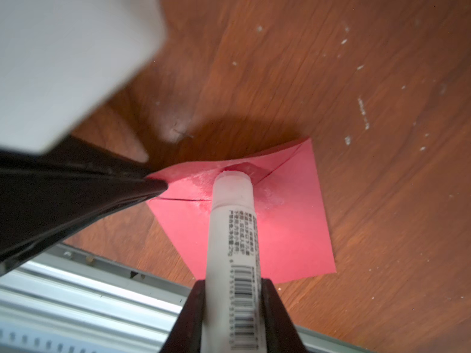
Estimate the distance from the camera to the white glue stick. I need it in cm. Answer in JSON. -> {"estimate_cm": 6.8}
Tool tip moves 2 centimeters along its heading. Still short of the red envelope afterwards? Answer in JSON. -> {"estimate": true}
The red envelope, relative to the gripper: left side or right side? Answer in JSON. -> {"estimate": "right"}
